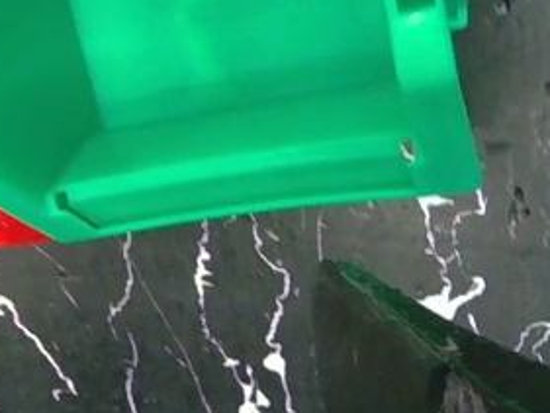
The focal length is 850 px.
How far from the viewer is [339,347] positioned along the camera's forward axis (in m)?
0.135

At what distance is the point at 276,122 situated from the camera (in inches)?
9.15

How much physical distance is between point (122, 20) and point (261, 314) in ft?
0.341

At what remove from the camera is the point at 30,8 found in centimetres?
22.8

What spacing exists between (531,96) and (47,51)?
13.2 centimetres

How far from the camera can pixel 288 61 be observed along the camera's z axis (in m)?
0.246

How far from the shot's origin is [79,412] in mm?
314

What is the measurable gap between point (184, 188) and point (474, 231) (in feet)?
0.284

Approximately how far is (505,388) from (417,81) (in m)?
0.085

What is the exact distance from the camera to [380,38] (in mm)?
239

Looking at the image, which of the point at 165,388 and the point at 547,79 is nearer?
the point at 547,79

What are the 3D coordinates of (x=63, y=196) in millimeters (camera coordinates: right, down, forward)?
(-58, -3, 225)

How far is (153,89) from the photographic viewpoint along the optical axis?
0.257 metres

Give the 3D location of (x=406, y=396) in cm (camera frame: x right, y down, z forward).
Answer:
(1.5, 2.3, 10.6)

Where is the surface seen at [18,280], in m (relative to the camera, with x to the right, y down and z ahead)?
(-0.093, 0.027, 0.299)

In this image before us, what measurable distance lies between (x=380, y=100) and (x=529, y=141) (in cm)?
4.5

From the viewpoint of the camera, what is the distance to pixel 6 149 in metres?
0.208

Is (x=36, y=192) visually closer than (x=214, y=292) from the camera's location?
Yes

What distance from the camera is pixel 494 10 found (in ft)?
0.765

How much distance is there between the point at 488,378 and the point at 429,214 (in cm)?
16.4
